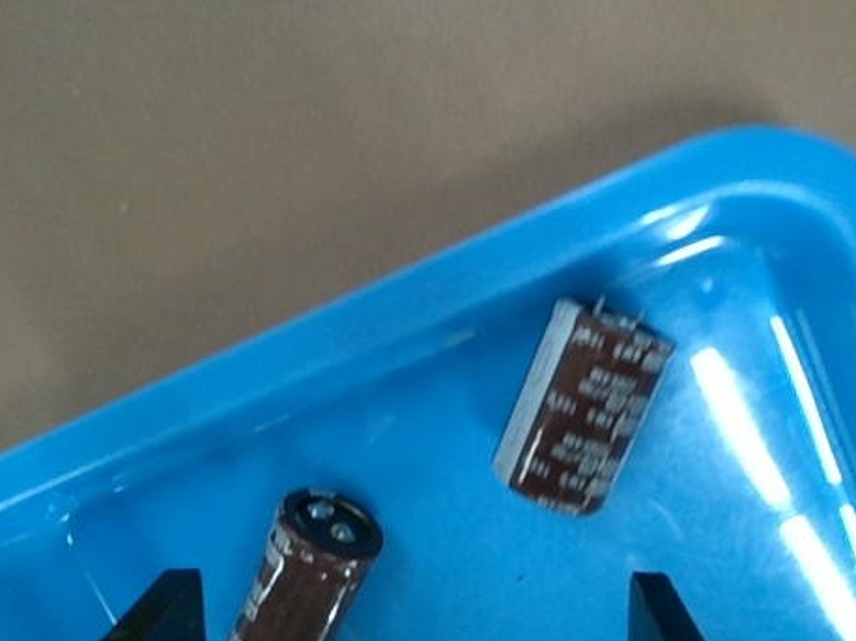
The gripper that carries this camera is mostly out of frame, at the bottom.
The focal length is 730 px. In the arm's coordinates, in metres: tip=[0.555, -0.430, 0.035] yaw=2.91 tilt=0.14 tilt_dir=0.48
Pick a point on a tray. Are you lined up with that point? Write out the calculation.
Tray: pixel (419, 440)
Where the gripper would land: (440, 534)
Offset right in the picture ≈ -0.004 m
Offset up in the picture ≈ 0.028 m
Picture right, in the arm's axes = (cos(yaw), sin(yaw)) = (cos(2.91), sin(2.91)) = (-0.973, 0.230)
Picture up, in the arm's axes = (-sin(yaw), cos(yaw)) = (-0.230, -0.973)
Move = offset right * picture right + offset up * picture up = -0.004 * (-0.973, 0.230) + 0.028 * (-0.230, -0.973) = (-0.003, -0.028) m
Goal = tip + move = (0.555, -0.430) + (-0.003, -0.028) = (0.552, -0.458) m
Distance to move = sqrt((-0.003)^2 + (-0.028)^2) = 0.028 m
Lined up (within 0.02 m)? 0.028 >= 0.02, so no
